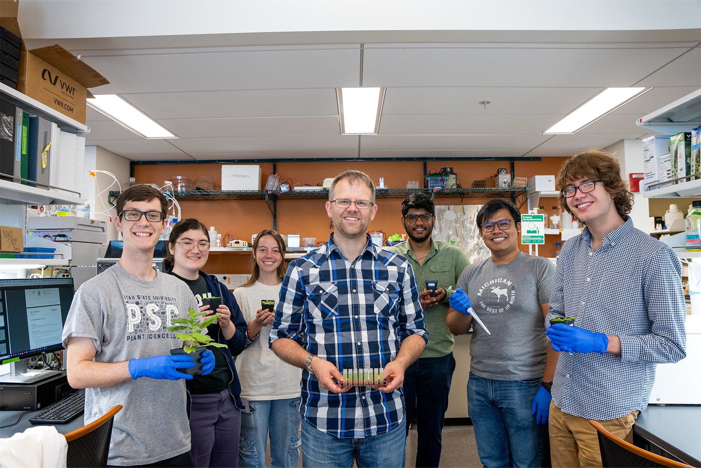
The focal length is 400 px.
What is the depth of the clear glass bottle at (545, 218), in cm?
516.6
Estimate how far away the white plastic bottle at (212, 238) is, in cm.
497.7
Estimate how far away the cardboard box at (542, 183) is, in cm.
475.4
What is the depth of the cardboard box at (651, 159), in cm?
195.5
